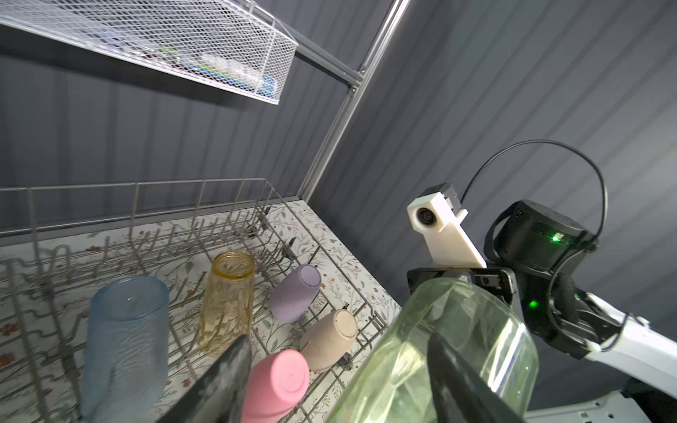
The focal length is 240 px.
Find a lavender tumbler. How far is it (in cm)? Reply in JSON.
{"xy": [294, 293], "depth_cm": 44.9}
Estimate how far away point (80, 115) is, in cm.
37.2
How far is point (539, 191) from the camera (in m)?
0.573
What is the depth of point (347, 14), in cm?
59.6
